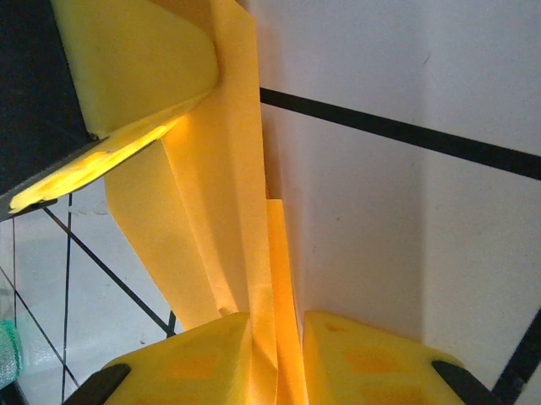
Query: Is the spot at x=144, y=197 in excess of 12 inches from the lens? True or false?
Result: False.
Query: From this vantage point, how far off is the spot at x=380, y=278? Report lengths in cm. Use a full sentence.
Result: From where the picture was taken, the spot at x=380, y=278 is about 8 centimetres away.
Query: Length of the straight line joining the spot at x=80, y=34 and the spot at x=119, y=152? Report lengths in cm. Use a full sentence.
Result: The spot at x=80, y=34 and the spot at x=119, y=152 are 3 centimetres apart.
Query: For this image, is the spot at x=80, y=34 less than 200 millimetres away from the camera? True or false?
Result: True.
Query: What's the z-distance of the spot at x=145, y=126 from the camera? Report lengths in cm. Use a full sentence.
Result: The distance between the lens and the spot at x=145, y=126 is 8 centimetres.
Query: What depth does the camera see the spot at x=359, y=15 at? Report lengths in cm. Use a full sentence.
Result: Looking through the camera, the spot at x=359, y=15 is about 7 centimetres away.
